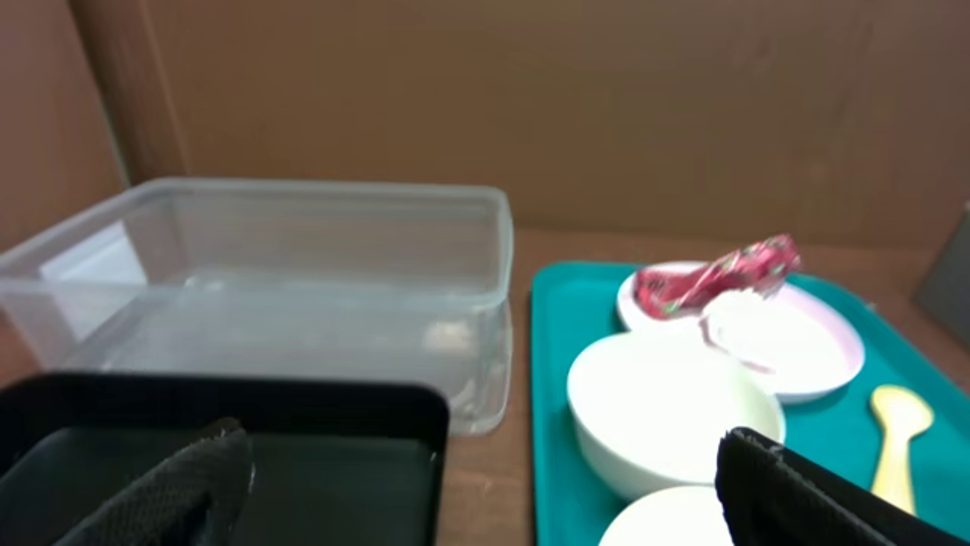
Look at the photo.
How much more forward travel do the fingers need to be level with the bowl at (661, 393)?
7.4 inches.
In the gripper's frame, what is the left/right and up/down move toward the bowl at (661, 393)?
Right 4.6 inches; down 5.6 inches.
